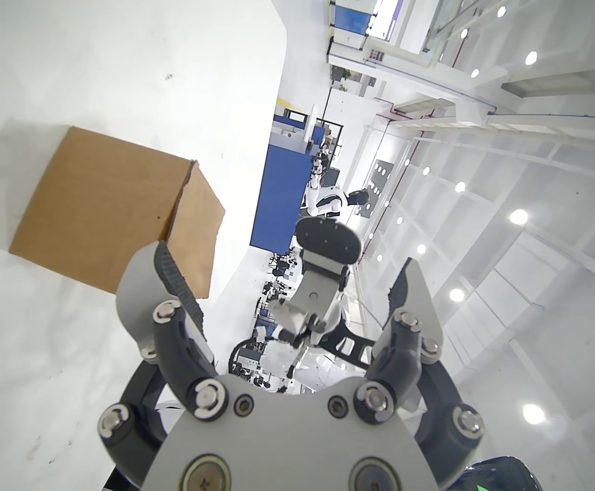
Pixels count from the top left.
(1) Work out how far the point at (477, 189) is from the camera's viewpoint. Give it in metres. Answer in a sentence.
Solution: From the lens, the point at (477, 189) is about 7.412 metres away.
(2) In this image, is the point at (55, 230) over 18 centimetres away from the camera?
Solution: No.
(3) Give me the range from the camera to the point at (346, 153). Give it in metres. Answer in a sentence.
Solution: Relative to the camera, the point at (346, 153) sits at a depth of 8.193 metres.
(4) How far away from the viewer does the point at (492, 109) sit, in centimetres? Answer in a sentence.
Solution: The point at (492, 109) is at a depth of 611.4 centimetres.
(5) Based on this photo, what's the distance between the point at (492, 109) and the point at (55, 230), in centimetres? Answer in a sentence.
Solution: A straight line from the point at (492, 109) to the point at (55, 230) would be 962.2 centimetres long.
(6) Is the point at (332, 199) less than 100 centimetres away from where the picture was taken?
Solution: No.
